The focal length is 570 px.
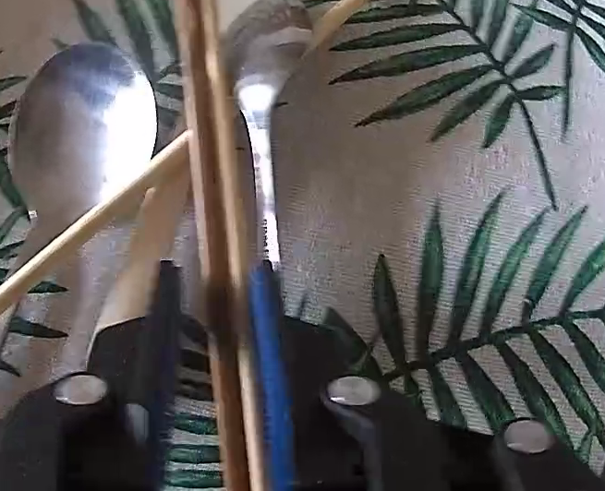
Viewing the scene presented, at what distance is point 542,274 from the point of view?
5.85 inches

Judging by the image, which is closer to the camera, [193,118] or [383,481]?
[383,481]

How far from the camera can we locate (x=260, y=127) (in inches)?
5.71

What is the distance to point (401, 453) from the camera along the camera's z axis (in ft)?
0.246

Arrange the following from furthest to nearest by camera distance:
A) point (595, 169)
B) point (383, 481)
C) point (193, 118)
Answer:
point (595, 169) > point (193, 118) > point (383, 481)

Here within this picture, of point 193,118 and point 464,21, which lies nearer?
point 193,118

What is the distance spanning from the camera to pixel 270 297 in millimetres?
113

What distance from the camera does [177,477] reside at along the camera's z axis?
5.22 inches

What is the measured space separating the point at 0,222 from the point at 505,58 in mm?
160

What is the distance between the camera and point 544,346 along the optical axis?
0.144 m

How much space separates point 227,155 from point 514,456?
9.5 cm

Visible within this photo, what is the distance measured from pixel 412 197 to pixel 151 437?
100mm

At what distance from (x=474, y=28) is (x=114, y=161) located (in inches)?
4.61

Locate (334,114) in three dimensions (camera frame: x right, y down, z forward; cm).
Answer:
(0.9, -3.6, 15.7)

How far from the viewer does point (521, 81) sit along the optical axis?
6.39 inches

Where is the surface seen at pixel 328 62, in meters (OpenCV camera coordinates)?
(0.008, -0.053, 0.161)

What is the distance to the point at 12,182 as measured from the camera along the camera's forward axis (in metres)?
0.148

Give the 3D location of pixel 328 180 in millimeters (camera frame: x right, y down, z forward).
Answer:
(7, -17, 152)

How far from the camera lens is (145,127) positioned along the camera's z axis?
0.472 feet

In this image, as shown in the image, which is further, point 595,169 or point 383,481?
point 595,169

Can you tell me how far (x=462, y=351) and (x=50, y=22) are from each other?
159 millimetres

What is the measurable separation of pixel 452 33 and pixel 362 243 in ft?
0.240

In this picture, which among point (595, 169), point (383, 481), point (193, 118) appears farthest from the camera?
point (595, 169)
